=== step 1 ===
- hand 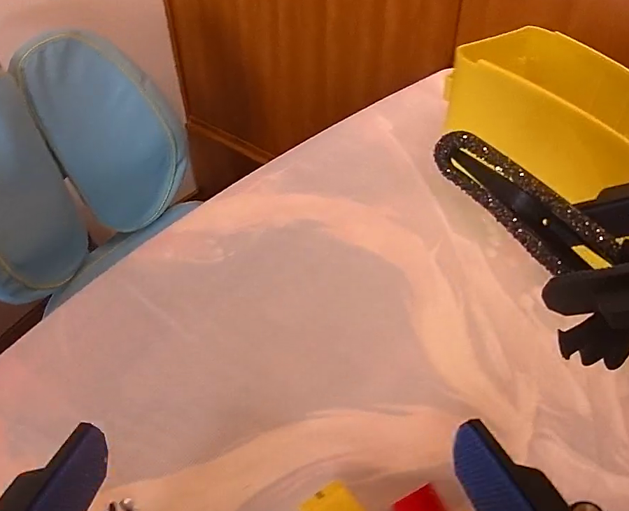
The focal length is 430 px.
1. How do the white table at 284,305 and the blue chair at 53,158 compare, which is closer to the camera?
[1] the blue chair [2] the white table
[2]
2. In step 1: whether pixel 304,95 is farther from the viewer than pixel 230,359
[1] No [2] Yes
[2]
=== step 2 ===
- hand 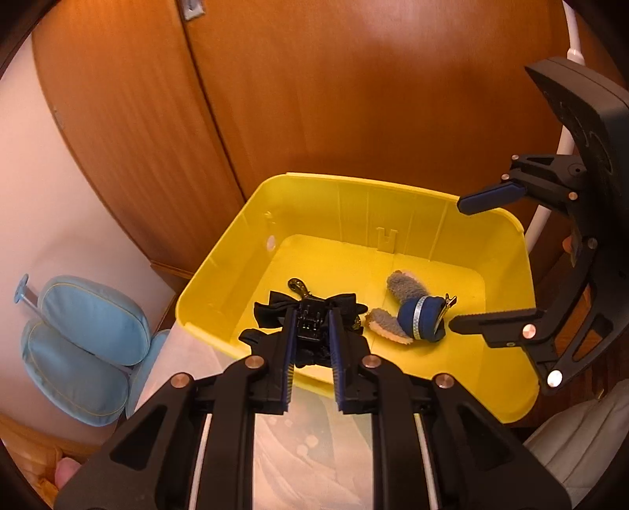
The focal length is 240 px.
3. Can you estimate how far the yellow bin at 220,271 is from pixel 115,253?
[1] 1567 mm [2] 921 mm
[2]
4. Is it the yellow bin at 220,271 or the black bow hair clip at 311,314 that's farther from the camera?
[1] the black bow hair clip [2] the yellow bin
[2]
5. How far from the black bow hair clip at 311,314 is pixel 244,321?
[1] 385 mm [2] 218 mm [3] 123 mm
[2]
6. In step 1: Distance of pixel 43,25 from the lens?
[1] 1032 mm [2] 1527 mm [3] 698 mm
[3]
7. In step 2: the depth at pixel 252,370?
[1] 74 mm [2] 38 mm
[1]
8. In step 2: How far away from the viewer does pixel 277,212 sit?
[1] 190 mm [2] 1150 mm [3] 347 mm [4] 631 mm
[3]
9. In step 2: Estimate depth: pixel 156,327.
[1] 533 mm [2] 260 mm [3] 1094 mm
[3]
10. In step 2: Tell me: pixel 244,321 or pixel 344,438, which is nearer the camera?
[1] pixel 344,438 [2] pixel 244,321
[1]
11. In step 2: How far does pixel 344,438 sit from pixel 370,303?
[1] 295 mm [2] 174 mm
[2]
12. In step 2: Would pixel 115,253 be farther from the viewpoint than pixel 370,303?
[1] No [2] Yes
[2]
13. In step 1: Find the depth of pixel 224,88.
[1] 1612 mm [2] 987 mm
[2]
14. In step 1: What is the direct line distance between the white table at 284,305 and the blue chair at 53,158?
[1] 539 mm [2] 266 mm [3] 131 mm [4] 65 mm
[1]
